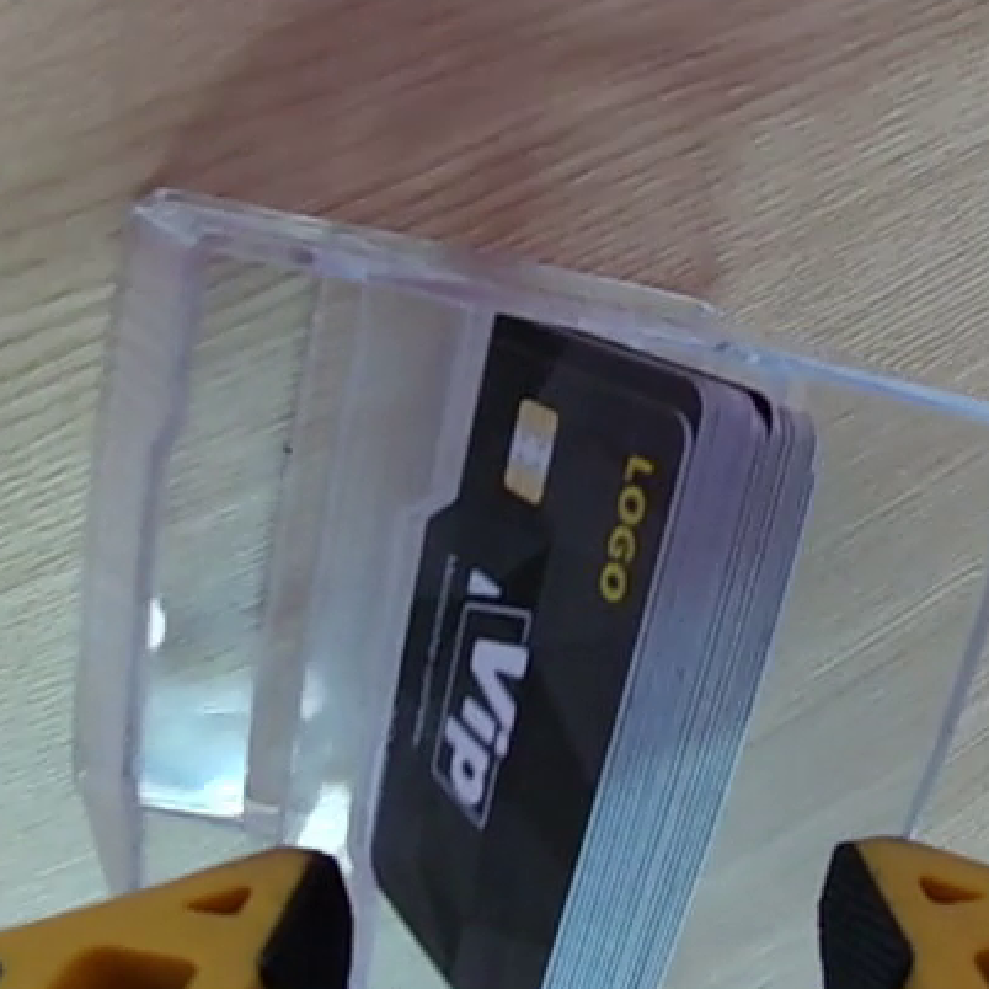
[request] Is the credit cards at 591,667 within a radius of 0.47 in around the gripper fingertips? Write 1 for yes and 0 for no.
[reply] 0
